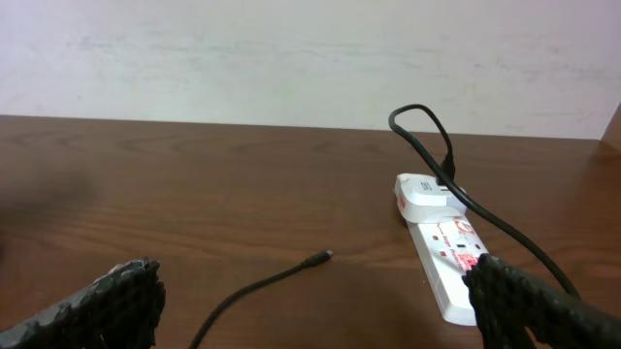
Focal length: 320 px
Operator: What's the depth to the spot at column 167, row 111?
Robot: 60.3 cm
Operator: the spot at column 491, row 60 vs the spot at column 345, row 308, which is further away
Robot: the spot at column 491, row 60
Operator: Estimate the camera's range to the spot at column 587, row 49.
Robot: 52.5 cm
